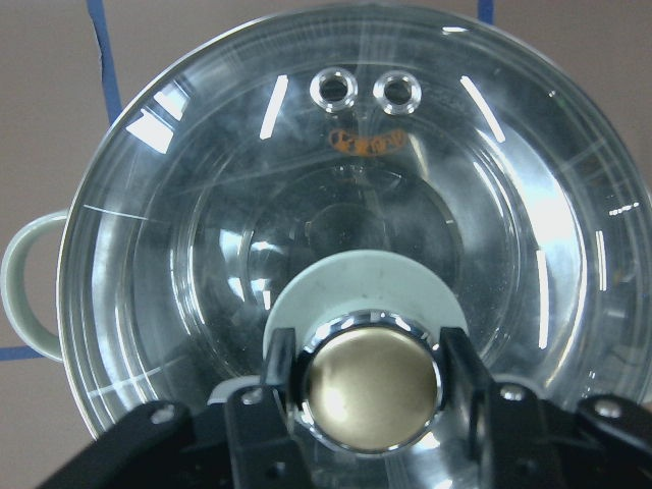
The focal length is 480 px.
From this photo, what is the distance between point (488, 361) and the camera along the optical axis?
0.219 m

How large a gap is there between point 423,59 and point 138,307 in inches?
6.05

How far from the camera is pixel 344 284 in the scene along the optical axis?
0.151m

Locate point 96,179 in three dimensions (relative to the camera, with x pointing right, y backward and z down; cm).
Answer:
(-8.9, -17.7, -2.3)

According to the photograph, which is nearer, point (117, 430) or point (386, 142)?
point (117, 430)

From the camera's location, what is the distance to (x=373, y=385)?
0.442ft

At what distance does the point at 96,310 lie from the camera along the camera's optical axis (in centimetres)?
19.3

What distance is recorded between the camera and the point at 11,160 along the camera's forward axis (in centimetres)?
31.5

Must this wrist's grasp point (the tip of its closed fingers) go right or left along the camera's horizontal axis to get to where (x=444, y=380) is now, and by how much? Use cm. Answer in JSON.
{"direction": "right", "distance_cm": 2.0}

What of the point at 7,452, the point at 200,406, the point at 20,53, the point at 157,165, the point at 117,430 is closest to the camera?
the point at 117,430

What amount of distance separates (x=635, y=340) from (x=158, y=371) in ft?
0.651

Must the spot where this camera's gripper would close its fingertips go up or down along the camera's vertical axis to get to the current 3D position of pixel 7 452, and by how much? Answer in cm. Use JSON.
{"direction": "down", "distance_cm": 12.1}

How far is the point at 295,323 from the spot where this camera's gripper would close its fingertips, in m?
0.028

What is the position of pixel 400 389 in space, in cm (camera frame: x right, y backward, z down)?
(1.9, -13.5, 4.1)

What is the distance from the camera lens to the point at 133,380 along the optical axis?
0.203m

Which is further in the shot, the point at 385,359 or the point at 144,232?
the point at 144,232

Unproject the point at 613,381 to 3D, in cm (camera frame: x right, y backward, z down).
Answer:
(11.5, -19.5, 5.7)

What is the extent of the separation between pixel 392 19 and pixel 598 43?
198 millimetres

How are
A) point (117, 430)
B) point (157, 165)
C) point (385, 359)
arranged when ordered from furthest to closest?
point (157, 165), point (385, 359), point (117, 430)

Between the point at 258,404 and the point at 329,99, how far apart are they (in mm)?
128

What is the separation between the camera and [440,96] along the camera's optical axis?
19.0 centimetres

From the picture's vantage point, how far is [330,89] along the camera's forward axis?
191 millimetres

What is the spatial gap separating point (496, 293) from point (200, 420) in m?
0.156

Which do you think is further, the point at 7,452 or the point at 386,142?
the point at 7,452

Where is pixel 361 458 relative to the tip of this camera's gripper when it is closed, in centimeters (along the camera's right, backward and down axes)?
(0.0, -4.5, 5.4)

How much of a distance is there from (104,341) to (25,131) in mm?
194

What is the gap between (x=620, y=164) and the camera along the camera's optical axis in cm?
17.7
